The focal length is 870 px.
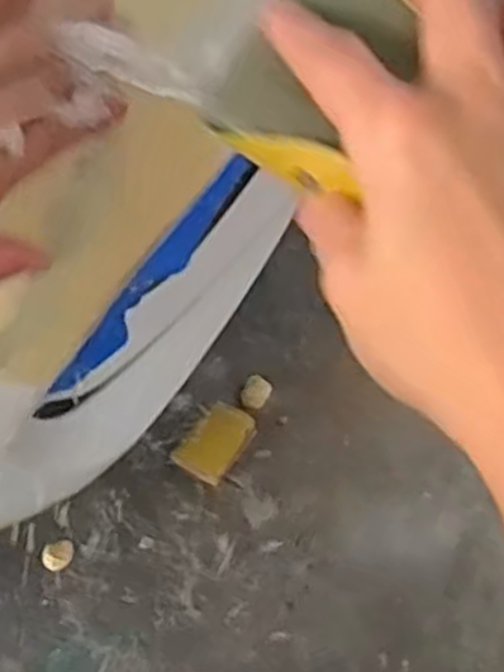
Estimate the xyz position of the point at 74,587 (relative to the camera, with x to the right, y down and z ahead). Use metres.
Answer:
(-0.167, 0.236, 0.784)

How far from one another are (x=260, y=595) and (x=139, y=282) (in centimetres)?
41.9

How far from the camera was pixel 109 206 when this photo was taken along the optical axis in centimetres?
41.8

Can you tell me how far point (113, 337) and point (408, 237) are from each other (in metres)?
0.281

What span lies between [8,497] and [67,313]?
18.7 centimetres

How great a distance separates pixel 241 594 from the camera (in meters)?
0.791

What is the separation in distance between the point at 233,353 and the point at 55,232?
556 mm

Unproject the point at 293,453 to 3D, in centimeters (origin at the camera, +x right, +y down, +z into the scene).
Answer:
(4.0, 12.2, 88.6)

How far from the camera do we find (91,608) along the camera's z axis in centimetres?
77.4

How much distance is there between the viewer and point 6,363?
0.439 metres

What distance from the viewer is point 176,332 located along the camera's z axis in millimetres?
656

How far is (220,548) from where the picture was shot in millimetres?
812

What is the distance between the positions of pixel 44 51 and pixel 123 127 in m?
0.061

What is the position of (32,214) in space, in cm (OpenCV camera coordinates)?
(-9.7, -5.2, 38.6)

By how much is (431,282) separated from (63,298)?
0.234 metres

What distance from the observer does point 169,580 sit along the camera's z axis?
795mm

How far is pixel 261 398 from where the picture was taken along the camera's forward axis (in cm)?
90.2

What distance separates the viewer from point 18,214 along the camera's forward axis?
381mm
